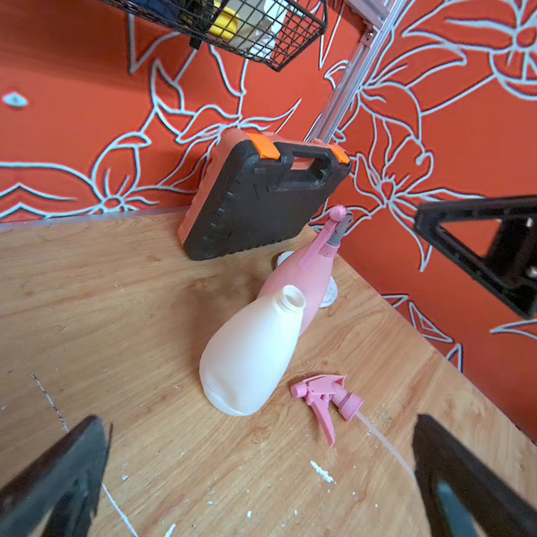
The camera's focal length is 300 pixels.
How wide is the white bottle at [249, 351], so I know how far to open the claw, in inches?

2.8 in

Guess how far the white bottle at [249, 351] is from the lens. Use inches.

10.7 in

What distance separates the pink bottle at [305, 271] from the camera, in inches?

14.0 in

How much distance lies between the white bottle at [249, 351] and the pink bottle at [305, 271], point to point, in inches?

4.9 in

